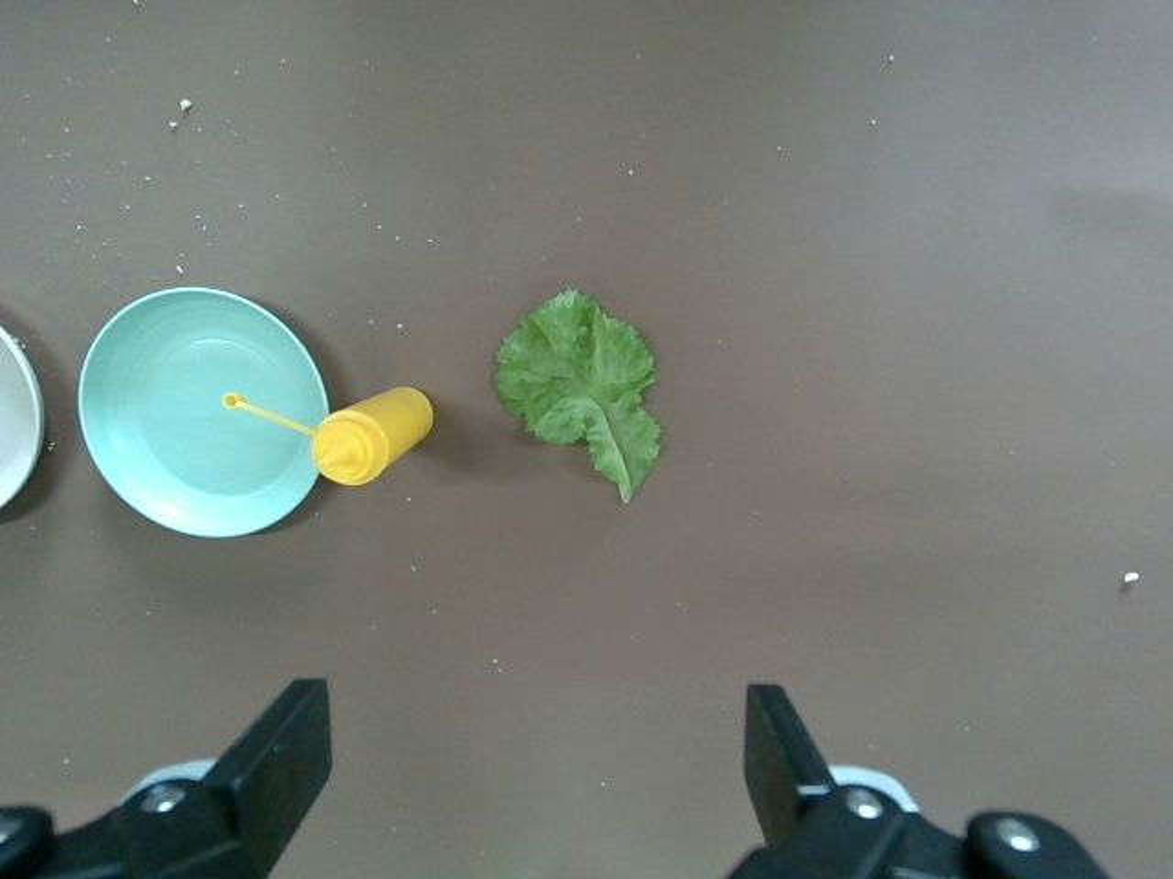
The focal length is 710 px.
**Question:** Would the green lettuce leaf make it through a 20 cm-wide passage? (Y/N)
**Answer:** Y

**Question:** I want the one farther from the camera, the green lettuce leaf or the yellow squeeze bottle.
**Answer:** the green lettuce leaf

